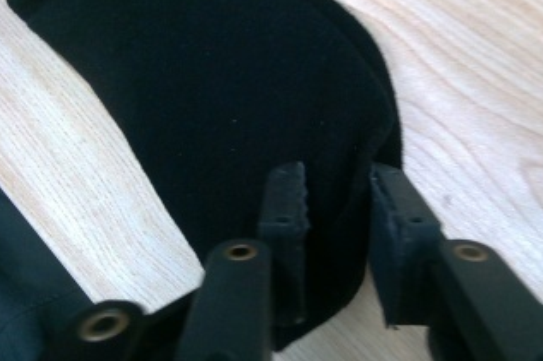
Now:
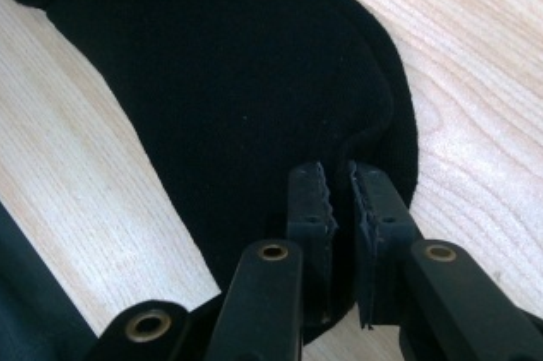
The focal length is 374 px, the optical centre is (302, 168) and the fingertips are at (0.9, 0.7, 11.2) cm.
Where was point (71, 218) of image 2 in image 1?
[63, 193]
